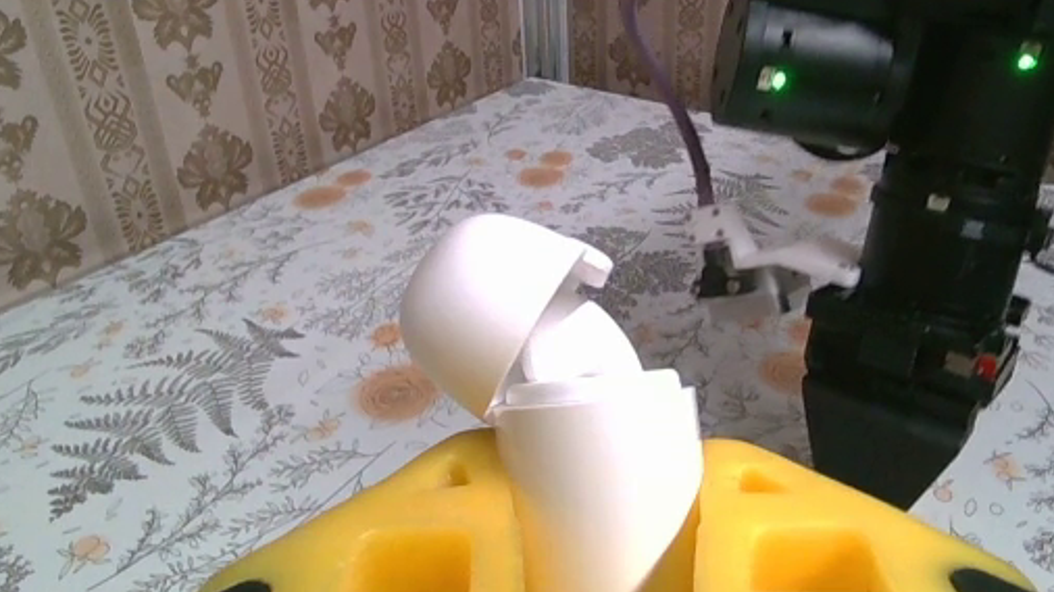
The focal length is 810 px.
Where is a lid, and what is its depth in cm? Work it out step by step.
Pixel: (484, 288)
Edge pixels: (426, 369), (549, 230)
Size in pixels = sqrt((549 - 426)^2 + (369 - 230)^2) = 186 px
Real size: about 1.9 cm
Depth = focal length * real size / size in pixels = 810 * 1.9 / 186 = 8.3 cm
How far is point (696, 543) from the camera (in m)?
0.069
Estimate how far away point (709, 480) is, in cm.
7.8
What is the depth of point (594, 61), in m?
0.964
